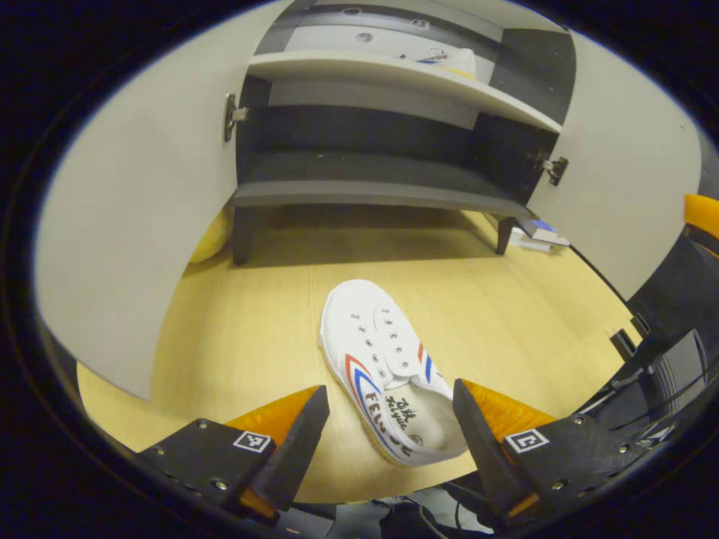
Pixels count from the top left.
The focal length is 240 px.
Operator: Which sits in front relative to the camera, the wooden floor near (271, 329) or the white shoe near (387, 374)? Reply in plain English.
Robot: In this photo, of the wooden floor near (271, 329) and the white shoe near (387, 374), the one closer to the camera is the white shoe.
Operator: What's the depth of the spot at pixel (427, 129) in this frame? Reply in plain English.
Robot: The distance between the lens and the spot at pixel (427, 129) is 45.1 centimetres.
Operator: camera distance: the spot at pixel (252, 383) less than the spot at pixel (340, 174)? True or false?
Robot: true
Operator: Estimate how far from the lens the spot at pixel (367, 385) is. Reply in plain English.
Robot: The distance between the lens and the spot at pixel (367, 385) is 17.6 centimetres.
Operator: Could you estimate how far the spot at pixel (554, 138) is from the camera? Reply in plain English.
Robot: The camera sees the spot at pixel (554, 138) at a depth of 24.6 centimetres.
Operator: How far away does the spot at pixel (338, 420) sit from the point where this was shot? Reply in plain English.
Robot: The spot at pixel (338, 420) has a depth from the camera of 18.4 centimetres.
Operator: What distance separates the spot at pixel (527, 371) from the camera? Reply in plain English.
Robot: From where the picture was taken, the spot at pixel (527, 371) is about 22.5 centimetres away.
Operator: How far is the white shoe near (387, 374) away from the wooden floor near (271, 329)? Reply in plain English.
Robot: The distance of the white shoe near (387, 374) from the wooden floor near (271, 329) is about 13.8 centimetres.
